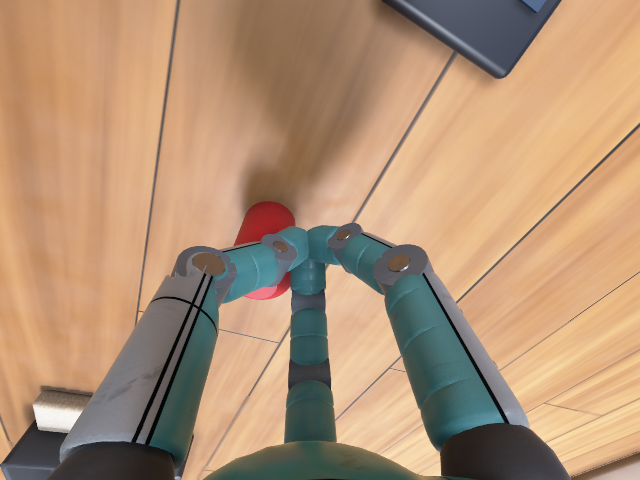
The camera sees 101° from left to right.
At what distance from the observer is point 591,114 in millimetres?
157

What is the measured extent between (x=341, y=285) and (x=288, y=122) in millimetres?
133

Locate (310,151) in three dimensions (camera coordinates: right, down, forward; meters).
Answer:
(-0.006, -0.054, 0.160)

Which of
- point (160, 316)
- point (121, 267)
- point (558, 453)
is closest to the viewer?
point (160, 316)

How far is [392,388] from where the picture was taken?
32.4 cm

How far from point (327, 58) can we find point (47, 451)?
1.540 feet

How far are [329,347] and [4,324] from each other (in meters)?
0.29

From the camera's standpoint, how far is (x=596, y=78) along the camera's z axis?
0.480 feet

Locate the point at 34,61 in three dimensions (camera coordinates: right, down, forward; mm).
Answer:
(-140, -88, 129)

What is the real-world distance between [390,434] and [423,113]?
17.62 inches

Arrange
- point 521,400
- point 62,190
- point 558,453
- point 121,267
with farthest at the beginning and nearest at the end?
point 558,453 → point 521,400 → point 121,267 → point 62,190

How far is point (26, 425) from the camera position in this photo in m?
0.33

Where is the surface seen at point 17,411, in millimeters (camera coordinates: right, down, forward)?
(-353, 200, 308)

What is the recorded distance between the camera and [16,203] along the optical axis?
16.8 cm

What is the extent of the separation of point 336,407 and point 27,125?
390 millimetres

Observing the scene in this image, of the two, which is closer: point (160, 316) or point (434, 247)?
point (160, 316)

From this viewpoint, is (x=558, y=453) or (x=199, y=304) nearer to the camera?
(x=199, y=304)

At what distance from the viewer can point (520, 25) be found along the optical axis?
124 mm

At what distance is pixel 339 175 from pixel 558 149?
14.0 cm

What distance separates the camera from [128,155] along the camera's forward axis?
0.511 ft

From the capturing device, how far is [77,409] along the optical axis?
281 millimetres

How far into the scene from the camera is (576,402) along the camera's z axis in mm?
373

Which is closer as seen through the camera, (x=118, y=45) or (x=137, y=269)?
(x=118, y=45)
